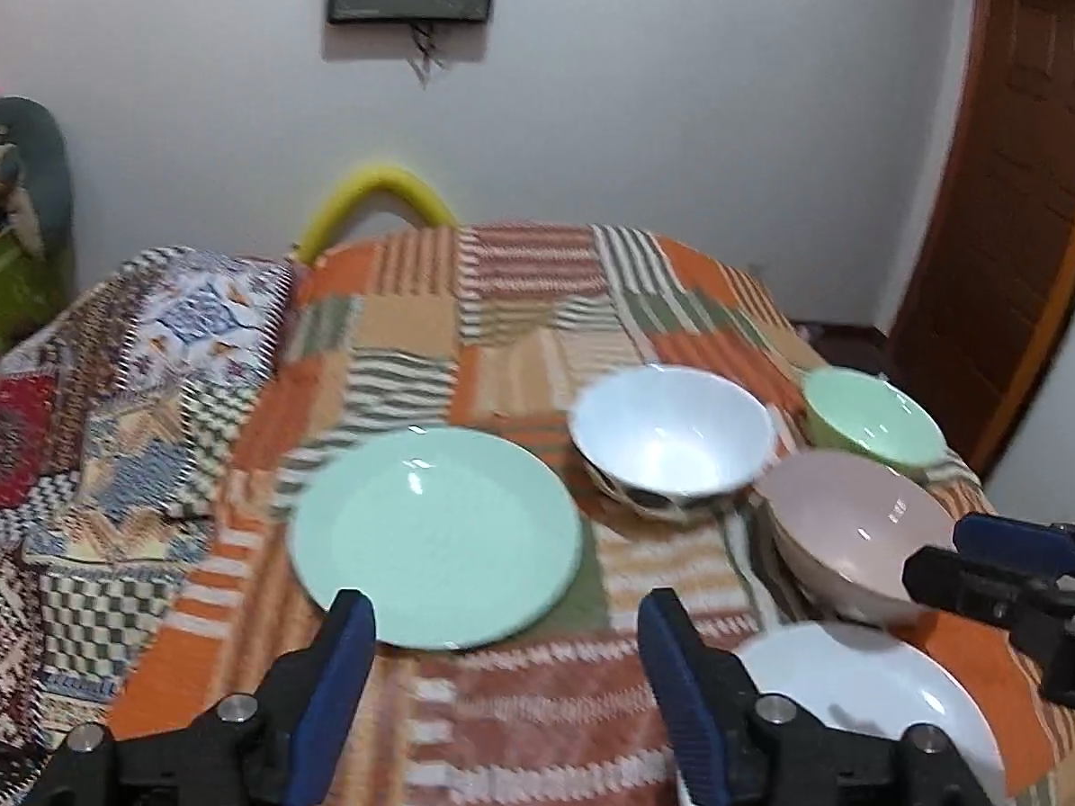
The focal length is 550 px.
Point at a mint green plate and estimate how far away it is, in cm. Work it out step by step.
Pixel: (437, 535)
Opposite edges: (290, 518), (582, 559)
Apparent size = √((582 − 290)² + (559 − 518)²) = 295 px
Real size ≈ 18.7 cm
Depth = focal length × real size / apparent size = 550 × 18.7 / 295 = 34.9 cm
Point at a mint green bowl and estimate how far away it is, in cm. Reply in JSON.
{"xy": [873, 417], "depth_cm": 43.8}
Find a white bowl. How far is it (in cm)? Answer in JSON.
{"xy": [670, 434], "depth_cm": 42.4}
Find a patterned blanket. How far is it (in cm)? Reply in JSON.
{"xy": [85, 455], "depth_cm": 51.4}
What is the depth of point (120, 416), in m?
0.53
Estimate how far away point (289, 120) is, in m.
1.12
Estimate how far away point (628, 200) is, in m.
1.50
